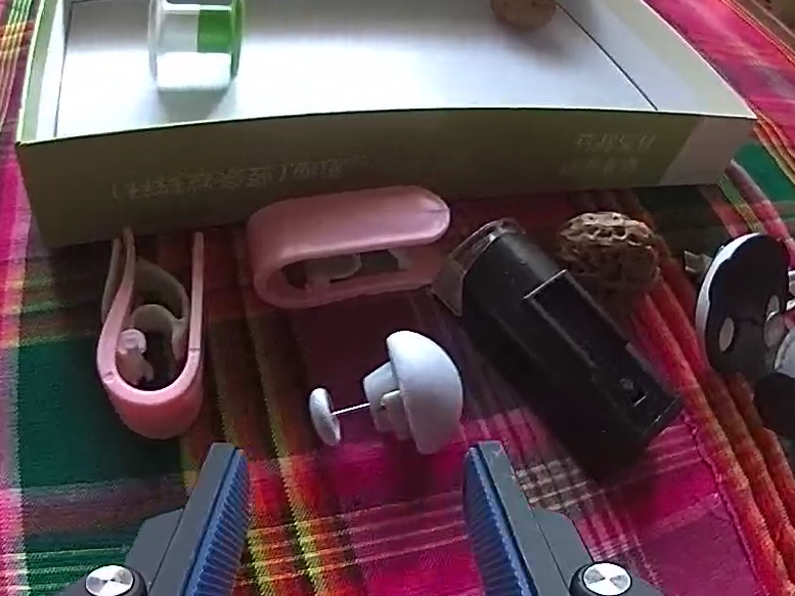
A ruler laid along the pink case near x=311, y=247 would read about 1.8 inches.
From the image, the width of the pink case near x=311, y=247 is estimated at 1.0 inches.
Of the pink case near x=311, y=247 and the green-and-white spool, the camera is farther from the green-and-white spool.
